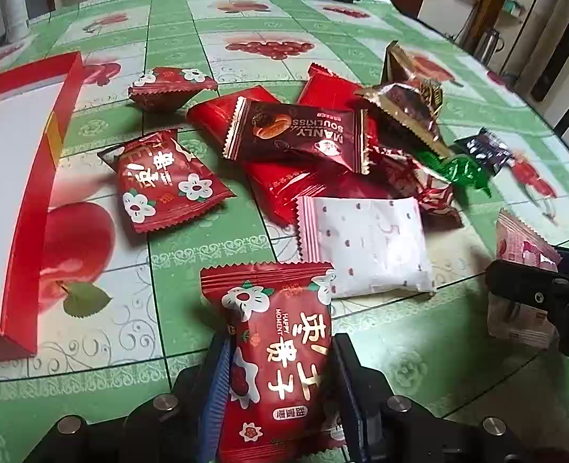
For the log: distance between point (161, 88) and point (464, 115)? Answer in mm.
287 mm
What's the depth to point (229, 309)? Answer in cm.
11.4 cm
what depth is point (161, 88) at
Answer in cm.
17.5 cm
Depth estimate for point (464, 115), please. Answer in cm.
29.0 cm
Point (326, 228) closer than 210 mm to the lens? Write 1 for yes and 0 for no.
1
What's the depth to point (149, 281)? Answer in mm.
138 mm
